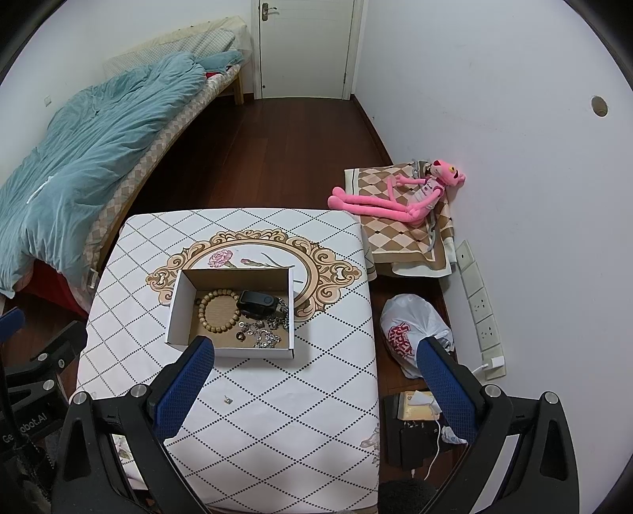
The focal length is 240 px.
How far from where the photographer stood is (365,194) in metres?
0.855

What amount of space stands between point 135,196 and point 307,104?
177.2 centimetres

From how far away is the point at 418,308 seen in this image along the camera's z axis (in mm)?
729

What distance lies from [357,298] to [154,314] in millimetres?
359

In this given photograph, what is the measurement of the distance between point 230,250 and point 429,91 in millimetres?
984

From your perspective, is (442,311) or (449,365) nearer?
(449,365)

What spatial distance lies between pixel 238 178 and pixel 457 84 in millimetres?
1136

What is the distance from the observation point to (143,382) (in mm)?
295

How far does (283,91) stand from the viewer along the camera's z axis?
6.086ft

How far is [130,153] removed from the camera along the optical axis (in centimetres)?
53.9

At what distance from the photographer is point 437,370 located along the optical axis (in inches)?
3.26

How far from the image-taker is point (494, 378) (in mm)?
487

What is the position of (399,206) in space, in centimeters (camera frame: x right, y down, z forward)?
(30.1, -22.3, 81.2)

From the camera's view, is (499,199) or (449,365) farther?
(499,199)

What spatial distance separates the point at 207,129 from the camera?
1.535m

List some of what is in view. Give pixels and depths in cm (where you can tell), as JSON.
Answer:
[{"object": "white plastic bag", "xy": [412, 336], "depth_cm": 62.6}, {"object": "pink plush toy", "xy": [382, 202], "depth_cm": 81.9}, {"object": "small stud earring", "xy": [228, 400], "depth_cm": 30.1}, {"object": "patterned white cloth", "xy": [277, 395], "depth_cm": 31.4}, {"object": "wooden bead bracelet", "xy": [218, 311]}, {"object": "teal duvet", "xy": [79, 166]}]

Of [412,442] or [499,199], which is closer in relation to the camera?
[499,199]

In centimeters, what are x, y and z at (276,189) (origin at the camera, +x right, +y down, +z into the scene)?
(-19.5, -39.9, 117.8)
